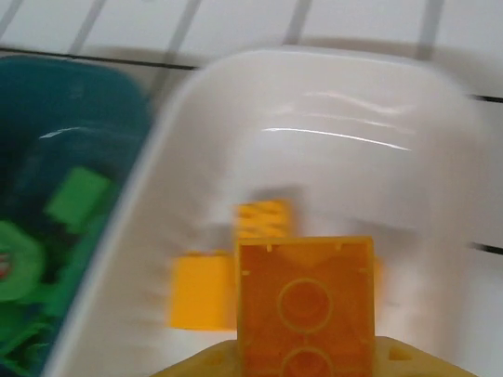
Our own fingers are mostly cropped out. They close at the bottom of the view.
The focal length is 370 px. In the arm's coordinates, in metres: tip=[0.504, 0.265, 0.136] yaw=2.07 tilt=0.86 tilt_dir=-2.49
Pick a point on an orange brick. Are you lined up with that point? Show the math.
Orange brick: pixel (307, 316)
Spot straight below the gripper: (305, 362)
Error right in the image ≈ 0.004 m
Error up in the image ≈ 0.009 m
Image right, in the arm's axes = (cos(yaw), sin(yaw)) = (cos(2.07), sin(2.07)) = (-0.479, 0.878)
Image up, in the arm's axes = (-sin(yaw), cos(yaw)) = (-0.878, -0.479)
Move = error right × image right + error up × image up = 0.004 × (-0.479, 0.878) + 0.009 × (-0.878, -0.479) = (-0.010, -0.001) m
New position = tip + move = (0.504, 0.265) + (-0.010, -0.001) = (0.494, 0.264) m
Distance to move = √((-0.010)² + (-0.001)²) = 0.010 m
Lined up (within 0.02 m)? 0.010 < 0.02, so yes
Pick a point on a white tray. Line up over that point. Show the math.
White tray: pixel (325, 111)
Spot straight below the gripper: (305, 362)
Error right in the image ≈ 0.002 m
Error up in the image ≈ 0.145 m
Image right, in the arm's axes = (cos(yaw), sin(yaw)) = (cos(2.07), sin(2.07)) = (-0.479, 0.878)
Image up, in the arm's axes = (-sin(yaw), cos(yaw)) = (-0.878, -0.479)
Move = error right × image right + error up × image up = 0.002 × (-0.479, 0.878) + 0.145 × (-0.878, -0.479) = (-0.128, -0.068) m
New position = tip + move = (0.504, 0.265) + (-0.128, -0.068) = (0.376, 0.197) m
Distance to move = √((-0.128)² + (-0.068)²) = 0.145 m
Lined up already (within 0.02 m)? 0.145 ≥ 0.02, so no
